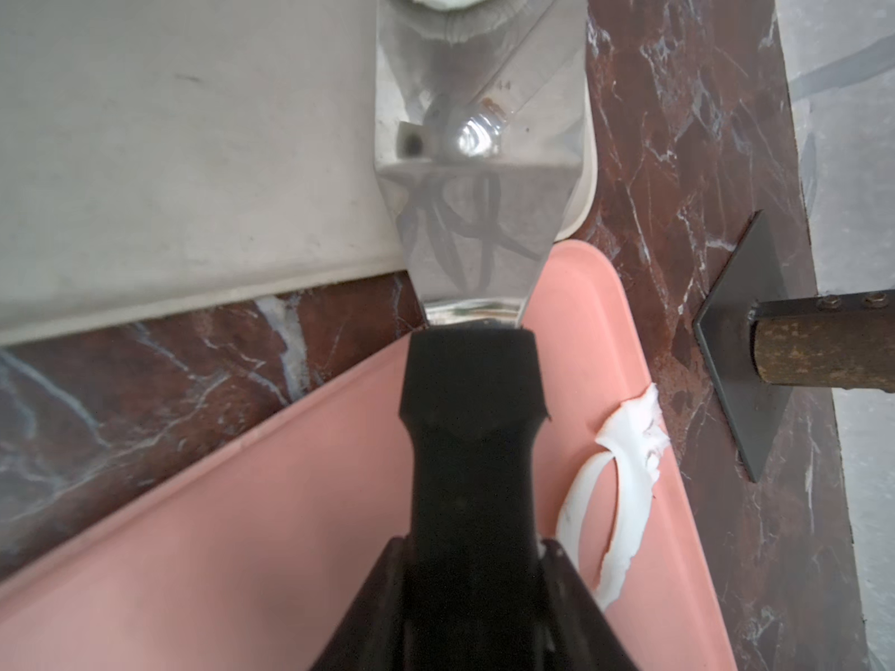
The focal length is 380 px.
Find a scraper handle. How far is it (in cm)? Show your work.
Location: (474, 411)
Edges: (412, 497), (532, 497)
Apparent size = 532 - 412 = 120 px
Real size ≈ 2.4 cm
Depth = focal length × real size / apparent size = 380 × 2.4 / 120 = 7.6 cm
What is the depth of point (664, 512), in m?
0.213
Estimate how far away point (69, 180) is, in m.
0.081
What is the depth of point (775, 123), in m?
0.322
